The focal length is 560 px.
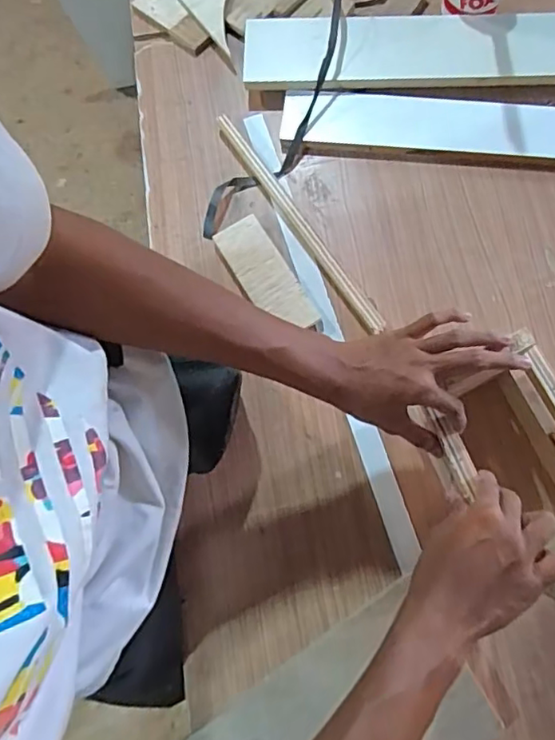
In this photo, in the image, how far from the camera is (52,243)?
354mm

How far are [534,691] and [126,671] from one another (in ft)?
1.276

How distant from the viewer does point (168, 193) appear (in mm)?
716

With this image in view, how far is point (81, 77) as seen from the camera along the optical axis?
5.448 ft

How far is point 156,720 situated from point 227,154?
1.191 metres

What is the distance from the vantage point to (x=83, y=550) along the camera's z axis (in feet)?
1.084

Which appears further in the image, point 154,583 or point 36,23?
point 36,23

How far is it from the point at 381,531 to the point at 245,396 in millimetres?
206

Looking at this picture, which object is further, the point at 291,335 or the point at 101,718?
the point at 101,718

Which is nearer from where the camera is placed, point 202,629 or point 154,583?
point 154,583

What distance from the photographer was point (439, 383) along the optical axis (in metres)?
0.471

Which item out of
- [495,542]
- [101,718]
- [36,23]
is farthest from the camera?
[36,23]

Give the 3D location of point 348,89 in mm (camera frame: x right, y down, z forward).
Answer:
(96, -381, 695)

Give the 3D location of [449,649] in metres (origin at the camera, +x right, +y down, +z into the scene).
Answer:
(0.122, 0.187, 0.412)

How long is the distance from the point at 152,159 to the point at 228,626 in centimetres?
56.0

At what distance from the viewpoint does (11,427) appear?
33.6 centimetres

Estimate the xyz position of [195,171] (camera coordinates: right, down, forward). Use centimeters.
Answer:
(-10.5, -26.7, 72.4)

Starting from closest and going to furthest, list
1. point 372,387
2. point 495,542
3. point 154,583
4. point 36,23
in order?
point 495,542 < point 372,387 < point 154,583 < point 36,23

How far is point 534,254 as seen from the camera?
2.119 feet

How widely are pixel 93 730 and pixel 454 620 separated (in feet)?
3.946

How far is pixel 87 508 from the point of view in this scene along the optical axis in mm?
337

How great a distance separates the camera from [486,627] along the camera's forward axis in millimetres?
426

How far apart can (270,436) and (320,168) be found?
1.139 ft
